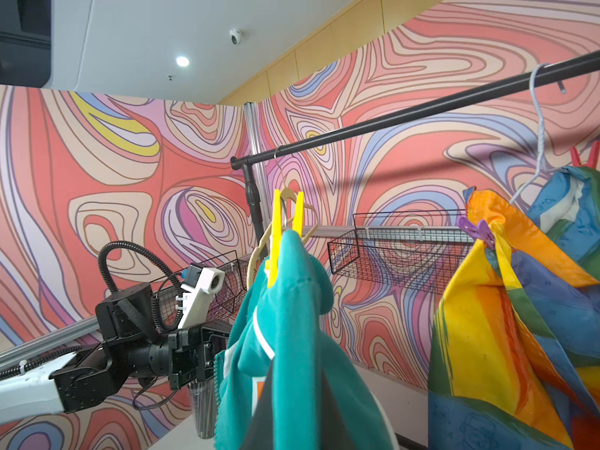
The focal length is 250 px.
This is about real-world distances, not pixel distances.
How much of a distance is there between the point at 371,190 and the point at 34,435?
1035 millimetres

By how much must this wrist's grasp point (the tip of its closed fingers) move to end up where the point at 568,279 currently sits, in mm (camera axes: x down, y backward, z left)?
(2, -173, -281)

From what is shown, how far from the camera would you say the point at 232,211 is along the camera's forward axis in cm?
96.9

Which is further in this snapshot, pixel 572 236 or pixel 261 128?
pixel 261 128

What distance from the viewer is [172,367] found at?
319 millimetres

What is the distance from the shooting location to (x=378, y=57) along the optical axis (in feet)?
2.238

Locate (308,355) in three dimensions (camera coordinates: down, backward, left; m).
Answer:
(0.036, -0.075, -0.002)

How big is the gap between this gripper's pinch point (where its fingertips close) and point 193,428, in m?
0.879

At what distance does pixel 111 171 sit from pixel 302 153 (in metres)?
0.590

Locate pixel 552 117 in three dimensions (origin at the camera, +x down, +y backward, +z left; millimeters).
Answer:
(-189, -484, -473)

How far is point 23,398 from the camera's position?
326 millimetres

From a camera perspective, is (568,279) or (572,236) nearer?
(568,279)

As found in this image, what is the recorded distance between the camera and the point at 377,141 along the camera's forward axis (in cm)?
73.1

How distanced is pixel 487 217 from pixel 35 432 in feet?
3.304

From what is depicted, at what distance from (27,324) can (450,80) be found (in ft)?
3.672

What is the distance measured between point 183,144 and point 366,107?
595mm

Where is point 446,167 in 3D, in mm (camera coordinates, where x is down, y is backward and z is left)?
(-132, -627, -357)

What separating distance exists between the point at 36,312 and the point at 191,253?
38.6 centimetres

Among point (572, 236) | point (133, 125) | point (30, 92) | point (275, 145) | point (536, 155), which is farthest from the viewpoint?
point (275, 145)

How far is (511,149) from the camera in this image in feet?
1.756

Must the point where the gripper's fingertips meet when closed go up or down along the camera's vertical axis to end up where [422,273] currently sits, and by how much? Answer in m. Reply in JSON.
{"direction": "down", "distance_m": 0.078}

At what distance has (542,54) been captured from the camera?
48.1cm

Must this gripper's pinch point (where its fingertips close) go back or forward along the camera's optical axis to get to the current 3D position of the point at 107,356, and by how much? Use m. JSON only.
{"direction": "forward", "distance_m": 0.250}

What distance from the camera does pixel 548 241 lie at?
276mm

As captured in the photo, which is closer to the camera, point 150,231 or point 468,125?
point 468,125

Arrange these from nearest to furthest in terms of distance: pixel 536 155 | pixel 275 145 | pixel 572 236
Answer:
pixel 572 236
pixel 536 155
pixel 275 145

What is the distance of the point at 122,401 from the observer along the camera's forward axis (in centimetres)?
70.9
